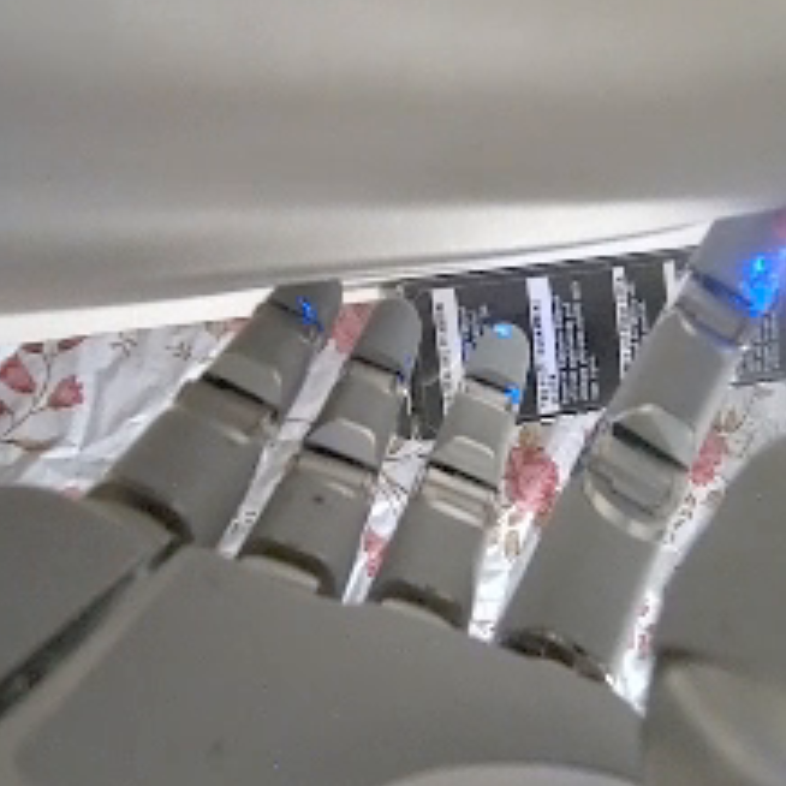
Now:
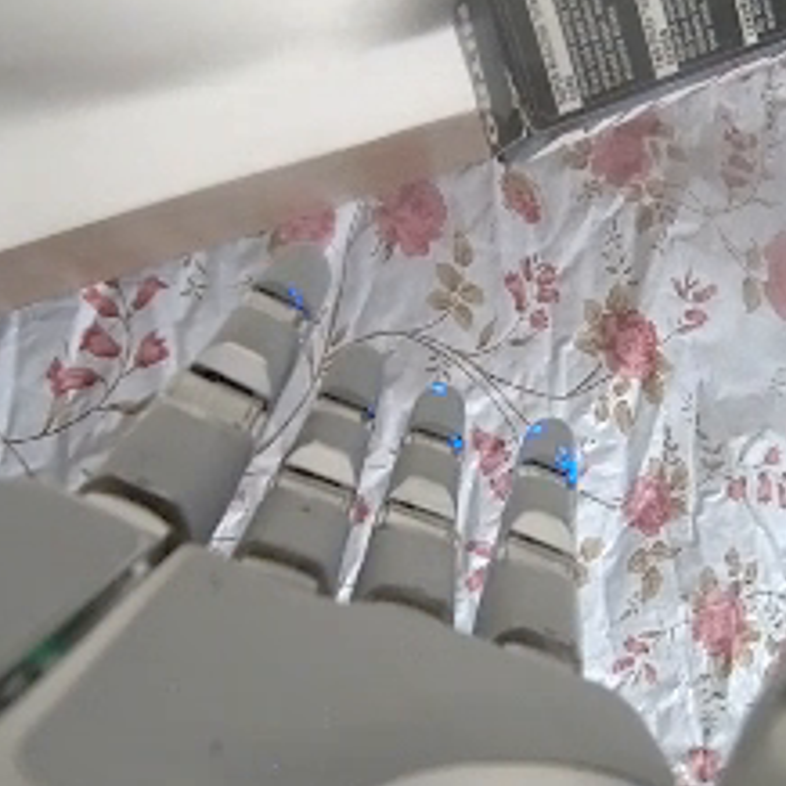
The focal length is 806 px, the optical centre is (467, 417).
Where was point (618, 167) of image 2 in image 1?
hidden
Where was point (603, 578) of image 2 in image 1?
hidden
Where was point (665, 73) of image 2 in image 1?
[547, 411]
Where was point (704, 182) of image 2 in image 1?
hidden
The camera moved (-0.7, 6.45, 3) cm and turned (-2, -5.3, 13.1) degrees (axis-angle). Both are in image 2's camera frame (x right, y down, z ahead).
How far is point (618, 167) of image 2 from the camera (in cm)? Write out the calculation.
Match in image 1: hidden, so can't triangulate
Depth by eye ≈ 69.7 cm
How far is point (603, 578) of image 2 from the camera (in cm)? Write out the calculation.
Match in image 1: hidden, so can't triangulate
Depth by eye ≈ 67.0 cm
